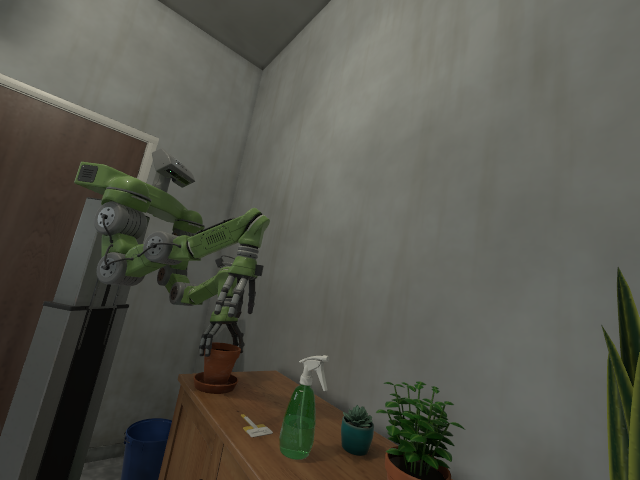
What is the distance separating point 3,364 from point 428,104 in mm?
2397

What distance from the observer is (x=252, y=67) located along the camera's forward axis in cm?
248.4

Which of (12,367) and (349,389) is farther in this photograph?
(12,367)

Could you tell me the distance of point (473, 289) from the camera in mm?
763

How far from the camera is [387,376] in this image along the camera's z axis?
89.5 cm

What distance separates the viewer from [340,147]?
1375mm

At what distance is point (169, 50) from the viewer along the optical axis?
2077mm

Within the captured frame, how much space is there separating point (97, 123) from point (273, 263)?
144.2 cm

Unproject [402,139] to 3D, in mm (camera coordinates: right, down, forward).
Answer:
(308, -375, 1084)

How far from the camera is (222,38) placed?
2.274 metres

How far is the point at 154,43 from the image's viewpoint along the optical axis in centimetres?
201.8

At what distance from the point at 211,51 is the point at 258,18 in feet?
1.561

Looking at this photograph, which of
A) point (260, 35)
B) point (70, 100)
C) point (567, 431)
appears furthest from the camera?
point (260, 35)

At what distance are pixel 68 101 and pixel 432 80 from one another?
202.5cm

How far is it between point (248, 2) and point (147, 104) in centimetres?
96.4

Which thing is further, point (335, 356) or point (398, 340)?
point (335, 356)

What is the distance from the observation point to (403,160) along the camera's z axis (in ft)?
3.463

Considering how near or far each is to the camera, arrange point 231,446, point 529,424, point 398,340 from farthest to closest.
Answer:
point 398,340 > point 231,446 > point 529,424

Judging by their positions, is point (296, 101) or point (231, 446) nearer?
point (231, 446)

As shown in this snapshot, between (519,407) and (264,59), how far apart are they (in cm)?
273.0

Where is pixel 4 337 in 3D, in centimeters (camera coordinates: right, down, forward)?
(-166.8, 51.5, 153.6)

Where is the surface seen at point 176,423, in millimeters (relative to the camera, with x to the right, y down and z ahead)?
(-493, 631, 999)

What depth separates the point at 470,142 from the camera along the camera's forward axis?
0.871 metres
